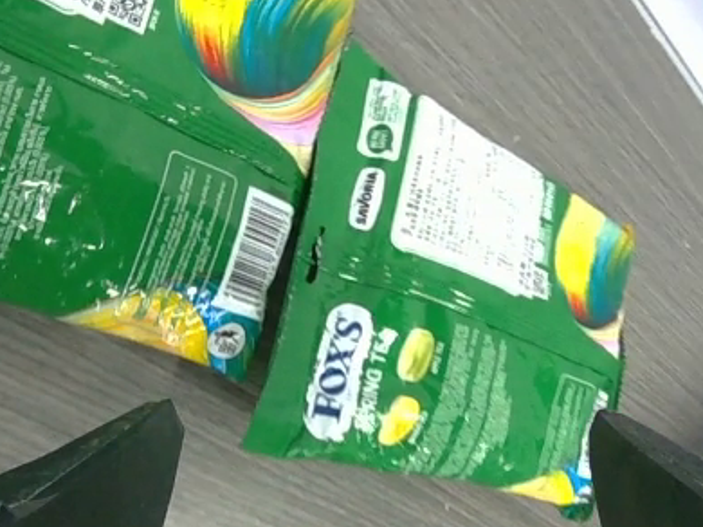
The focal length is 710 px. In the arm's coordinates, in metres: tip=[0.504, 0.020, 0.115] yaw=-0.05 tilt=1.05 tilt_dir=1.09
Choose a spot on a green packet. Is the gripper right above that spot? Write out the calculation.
Green packet: pixel (449, 347)
Where the gripper would land: (207, 398)
Gap right in the picture ~ 0.073 m
Gap up in the picture ~ 0.017 m
Picture right, in the arm's axes = (cos(yaw), sin(yaw)) = (cos(-0.05), sin(-0.05)) = (0.999, -0.050)
Picture up, in the arm's axes = (-sin(yaw), cos(yaw)) = (0.050, 0.999)
Move = gap right * picture right + gap up * picture up = 0.073 * (0.999, -0.050) + 0.017 * (0.050, 0.999) = (0.074, 0.013) m
New position = tip + move = (0.504, 0.020) + (0.074, 0.013) = (0.578, 0.033) m
Distance to move = sqrt(0.074**2 + 0.013**2) = 0.075 m
Lined up (within 0.02 m)? 0.075 >= 0.02, so no
